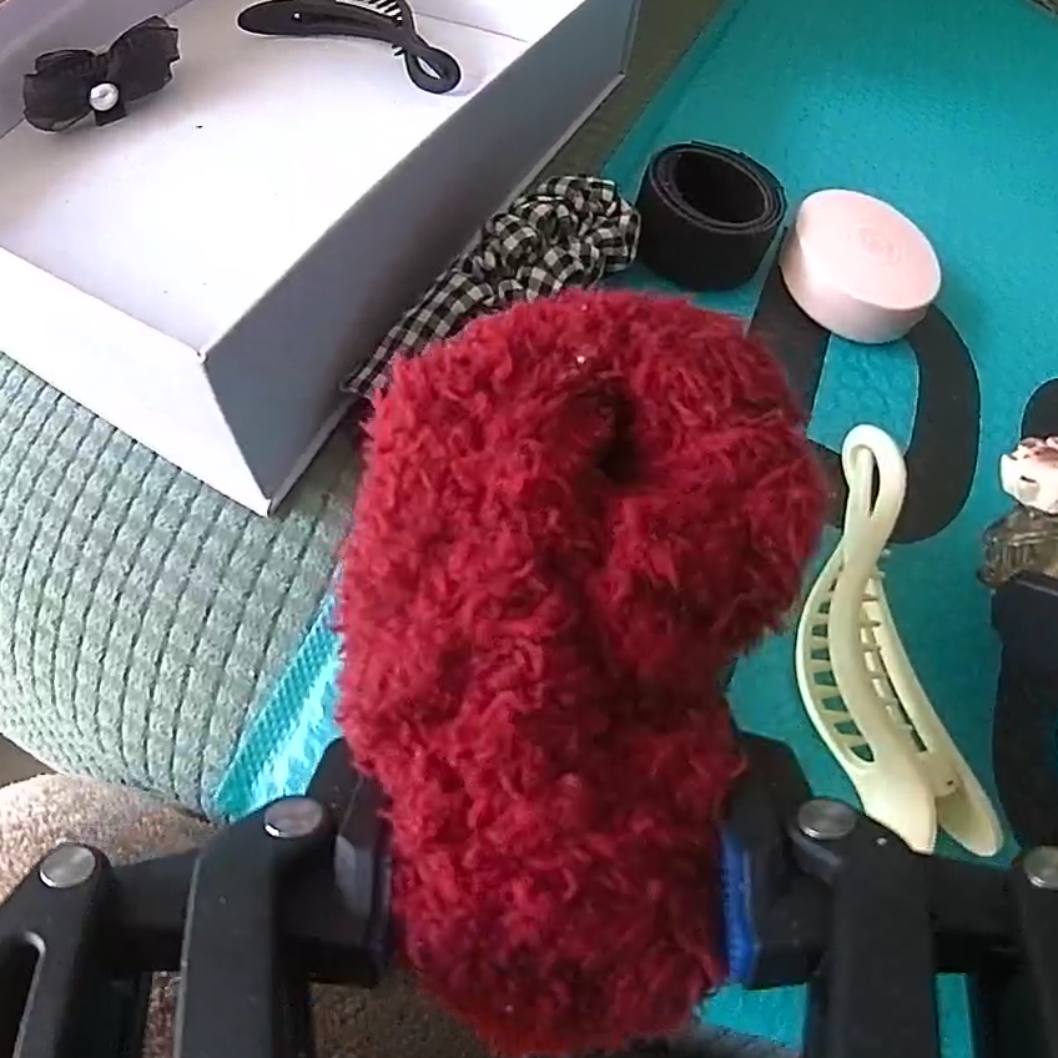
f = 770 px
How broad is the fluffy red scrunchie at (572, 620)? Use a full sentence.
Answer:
Edge to edge, the fluffy red scrunchie at (572, 620) spans 5.1cm.
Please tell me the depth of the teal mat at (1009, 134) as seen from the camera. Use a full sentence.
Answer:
The z-distance from the camera to the teal mat is 31.3cm.
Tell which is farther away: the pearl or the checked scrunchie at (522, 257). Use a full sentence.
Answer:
Of the pearl and the checked scrunchie at (522, 257), the more distant from the viewpoint is the pearl.
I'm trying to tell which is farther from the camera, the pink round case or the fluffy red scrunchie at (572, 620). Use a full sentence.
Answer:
Given the pink round case and the fluffy red scrunchie at (572, 620), the farther one from the lens is the pink round case.
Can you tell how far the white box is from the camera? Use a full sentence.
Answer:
Looking through the camera, the white box is about 23.5cm away.
